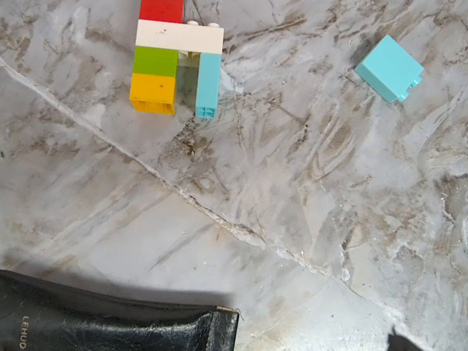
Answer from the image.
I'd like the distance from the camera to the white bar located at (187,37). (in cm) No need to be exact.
Around 27 centimetres.
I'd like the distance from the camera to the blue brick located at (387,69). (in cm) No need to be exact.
Around 29 centimetres.
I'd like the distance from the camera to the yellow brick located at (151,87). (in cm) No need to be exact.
Around 27 centimetres.
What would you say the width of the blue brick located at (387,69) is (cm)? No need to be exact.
roughly 4 centimetres
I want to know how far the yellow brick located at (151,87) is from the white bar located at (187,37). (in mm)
Estimated: 45 millimetres.
